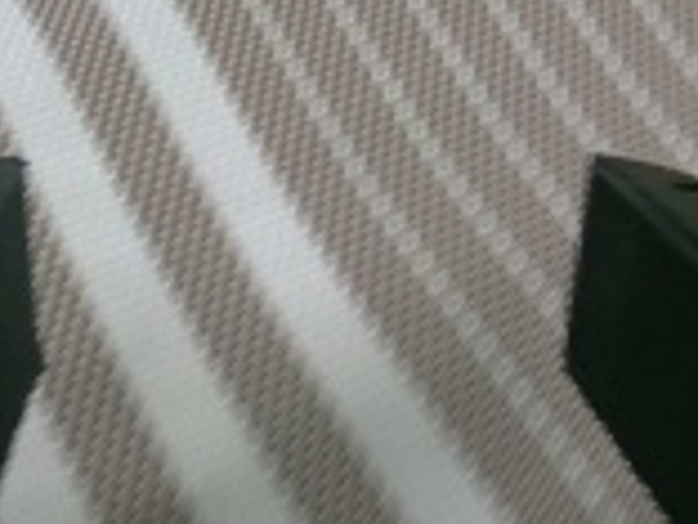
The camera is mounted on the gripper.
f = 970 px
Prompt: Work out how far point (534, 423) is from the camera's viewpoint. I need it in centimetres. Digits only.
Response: 14.2

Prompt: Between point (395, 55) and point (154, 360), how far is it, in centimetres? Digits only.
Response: 7.4

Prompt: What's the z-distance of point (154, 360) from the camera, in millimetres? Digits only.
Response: 140

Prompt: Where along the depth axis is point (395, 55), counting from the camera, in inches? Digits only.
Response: 7.0

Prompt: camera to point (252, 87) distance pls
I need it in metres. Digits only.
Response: 0.170

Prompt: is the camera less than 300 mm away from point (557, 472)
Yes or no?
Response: Yes

